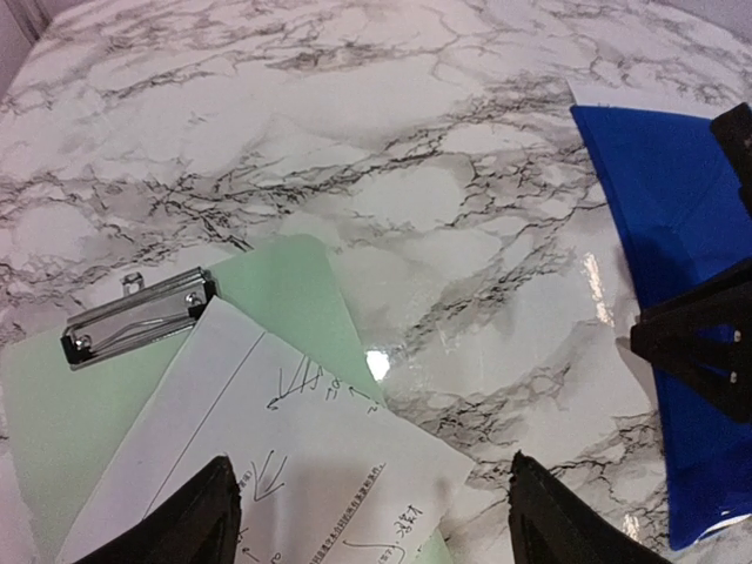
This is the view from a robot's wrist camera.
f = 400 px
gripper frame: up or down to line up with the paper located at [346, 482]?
down
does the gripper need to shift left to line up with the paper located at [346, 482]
yes
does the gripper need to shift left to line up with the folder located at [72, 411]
yes
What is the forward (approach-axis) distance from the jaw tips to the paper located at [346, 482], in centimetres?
4.9 cm
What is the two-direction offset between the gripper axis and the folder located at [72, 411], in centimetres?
left: 16.6 cm / down: 5.2 cm
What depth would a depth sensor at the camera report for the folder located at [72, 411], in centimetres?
16.9 cm
